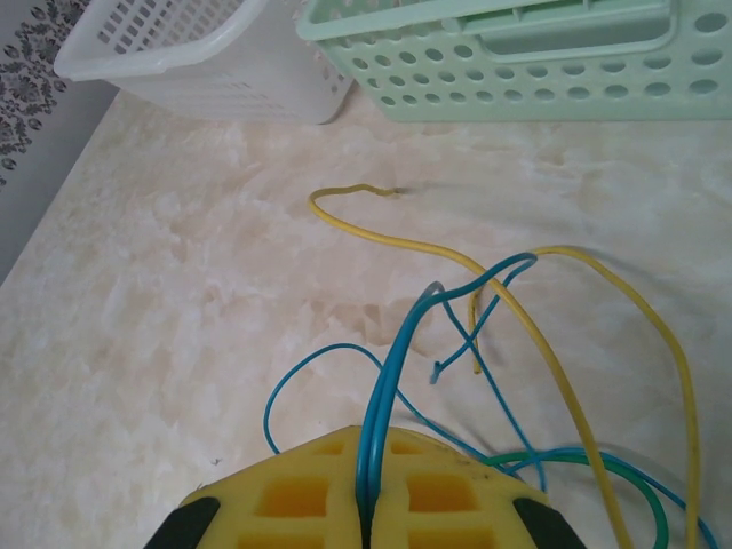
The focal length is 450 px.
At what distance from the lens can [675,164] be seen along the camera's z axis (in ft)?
0.61

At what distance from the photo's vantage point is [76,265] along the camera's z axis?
1.413ft

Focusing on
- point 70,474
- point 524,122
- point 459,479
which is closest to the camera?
point 459,479

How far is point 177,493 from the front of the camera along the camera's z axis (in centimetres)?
25.0

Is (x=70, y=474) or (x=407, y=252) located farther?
(x=70, y=474)

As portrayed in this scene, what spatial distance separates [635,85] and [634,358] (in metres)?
0.11

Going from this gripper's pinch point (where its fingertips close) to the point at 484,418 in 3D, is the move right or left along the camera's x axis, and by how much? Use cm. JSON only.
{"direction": "right", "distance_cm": 4.8}

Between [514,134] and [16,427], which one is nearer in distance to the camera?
[514,134]

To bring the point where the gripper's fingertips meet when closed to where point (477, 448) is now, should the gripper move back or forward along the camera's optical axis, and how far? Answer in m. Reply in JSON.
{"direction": "forward", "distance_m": 0.087}

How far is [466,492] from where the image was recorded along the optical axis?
6.9 cm

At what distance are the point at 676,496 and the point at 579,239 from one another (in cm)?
10.1

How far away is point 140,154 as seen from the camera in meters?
0.46

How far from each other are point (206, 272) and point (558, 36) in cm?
25.5

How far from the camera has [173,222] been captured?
0.37 metres

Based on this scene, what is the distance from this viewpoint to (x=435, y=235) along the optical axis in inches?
9.13

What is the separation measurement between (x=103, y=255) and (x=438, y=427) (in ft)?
1.18

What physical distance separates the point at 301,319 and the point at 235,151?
18.2 cm

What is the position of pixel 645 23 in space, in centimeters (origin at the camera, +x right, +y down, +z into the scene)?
(9.4, -8.6, 15.0)

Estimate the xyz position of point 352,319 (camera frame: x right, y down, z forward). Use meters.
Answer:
(-0.007, 0.021, 0.237)

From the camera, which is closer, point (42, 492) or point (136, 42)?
point (42, 492)

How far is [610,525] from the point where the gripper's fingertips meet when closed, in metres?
0.11

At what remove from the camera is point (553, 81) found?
193 mm

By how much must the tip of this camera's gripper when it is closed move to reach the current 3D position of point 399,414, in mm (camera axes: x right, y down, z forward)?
(14, 26, 110)

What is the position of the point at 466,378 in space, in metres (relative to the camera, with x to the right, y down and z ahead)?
(0.043, 0.042, 0.194)

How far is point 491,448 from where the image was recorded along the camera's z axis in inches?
6.97

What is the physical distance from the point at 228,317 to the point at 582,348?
0.21 metres

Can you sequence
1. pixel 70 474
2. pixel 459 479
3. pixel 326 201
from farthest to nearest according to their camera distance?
pixel 70 474 > pixel 326 201 > pixel 459 479
